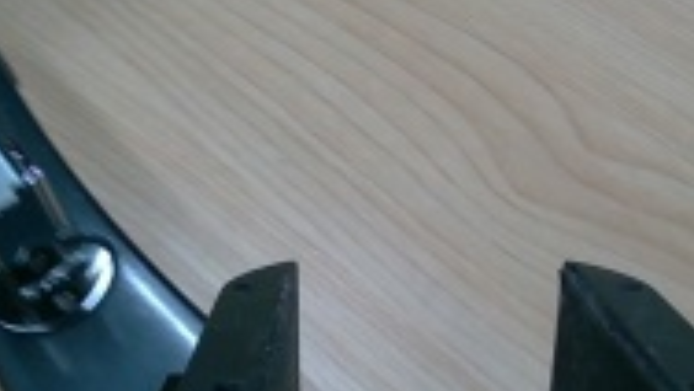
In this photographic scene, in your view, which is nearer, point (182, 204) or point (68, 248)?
point (68, 248)

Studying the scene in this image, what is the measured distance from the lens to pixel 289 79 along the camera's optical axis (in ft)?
0.77

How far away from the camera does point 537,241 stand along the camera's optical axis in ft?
0.63

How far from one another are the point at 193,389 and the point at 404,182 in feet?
0.45

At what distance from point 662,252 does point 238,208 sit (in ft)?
0.34

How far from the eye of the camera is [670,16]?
0.24 meters

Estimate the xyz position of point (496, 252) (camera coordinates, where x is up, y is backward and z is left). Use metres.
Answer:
(-0.014, -0.192, -0.036)

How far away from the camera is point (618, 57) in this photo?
234 millimetres

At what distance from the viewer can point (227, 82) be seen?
236mm

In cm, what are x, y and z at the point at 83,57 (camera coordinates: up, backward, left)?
(4.1, -24.7, 7.9)

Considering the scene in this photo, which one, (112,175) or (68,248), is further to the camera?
(112,175)

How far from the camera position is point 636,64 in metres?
0.23

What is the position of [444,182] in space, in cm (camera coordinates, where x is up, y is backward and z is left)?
(0.3, -20.7, -2.5)

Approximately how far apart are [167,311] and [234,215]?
41 millimetres

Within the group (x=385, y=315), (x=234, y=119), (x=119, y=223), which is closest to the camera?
(x=385, y=315)

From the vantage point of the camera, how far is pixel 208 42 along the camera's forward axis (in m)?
0.25

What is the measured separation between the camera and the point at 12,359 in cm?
16.3

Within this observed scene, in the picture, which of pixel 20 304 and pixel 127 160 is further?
pixel 127 160

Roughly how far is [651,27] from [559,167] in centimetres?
6.4

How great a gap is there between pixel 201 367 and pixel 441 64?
17.1cm

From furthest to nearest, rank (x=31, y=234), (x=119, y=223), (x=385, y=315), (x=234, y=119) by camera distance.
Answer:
1. (x=234, y=119)
2. (x=119, y=223)
3. (x=385, y=315)
4. (x=31, y=234)

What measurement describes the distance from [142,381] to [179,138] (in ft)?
0.27

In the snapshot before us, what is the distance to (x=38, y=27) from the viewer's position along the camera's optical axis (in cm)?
25.7
